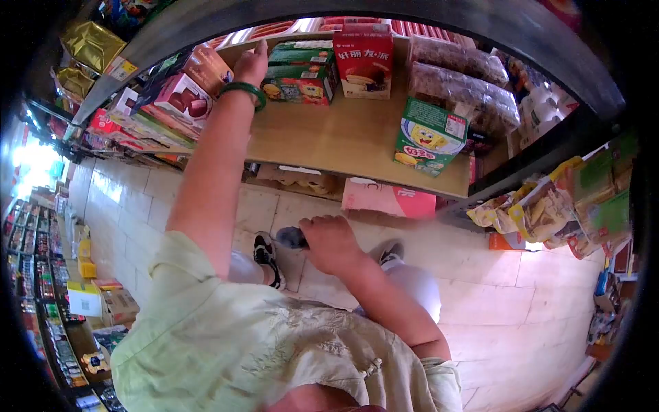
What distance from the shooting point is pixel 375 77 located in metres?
0.340

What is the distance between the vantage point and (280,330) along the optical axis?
0.725 feet

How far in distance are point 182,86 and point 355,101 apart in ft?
1.117

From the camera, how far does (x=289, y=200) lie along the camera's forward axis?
3.073 ft

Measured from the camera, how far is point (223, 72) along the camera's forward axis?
363 mm

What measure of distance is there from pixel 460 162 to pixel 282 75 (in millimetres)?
398

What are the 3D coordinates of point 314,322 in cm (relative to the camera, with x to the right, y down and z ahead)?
(-1.3, 16.5, 27.0)

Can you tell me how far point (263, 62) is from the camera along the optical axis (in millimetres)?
282

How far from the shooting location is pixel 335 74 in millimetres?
393

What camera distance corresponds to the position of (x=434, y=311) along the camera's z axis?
1.074ft

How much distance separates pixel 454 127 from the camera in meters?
0.214

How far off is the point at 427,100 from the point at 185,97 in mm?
363

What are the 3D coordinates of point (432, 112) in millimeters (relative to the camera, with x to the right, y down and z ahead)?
(140, -120, 225)

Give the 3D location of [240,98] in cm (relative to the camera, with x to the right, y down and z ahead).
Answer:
(-12.4, -16.2, 27.1)

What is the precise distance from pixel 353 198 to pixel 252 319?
1.257 feet

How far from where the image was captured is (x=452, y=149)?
0.778 ft
